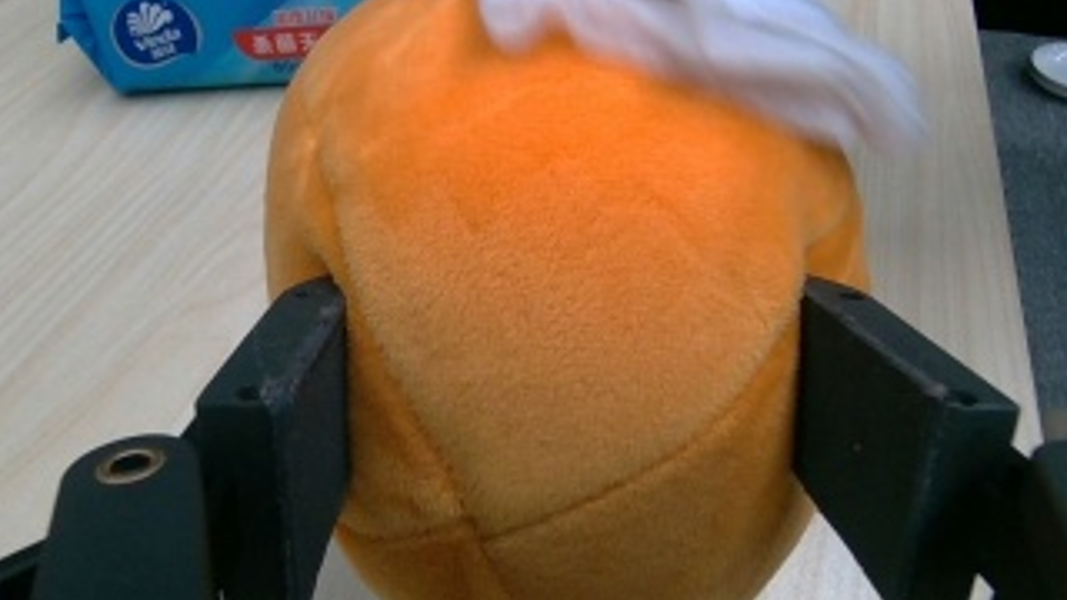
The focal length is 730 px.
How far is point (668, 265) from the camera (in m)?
0.080
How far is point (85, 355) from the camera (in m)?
0.224
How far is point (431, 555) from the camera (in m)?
0.083
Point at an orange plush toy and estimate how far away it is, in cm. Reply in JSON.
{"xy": [568, 215], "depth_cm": 8.0}
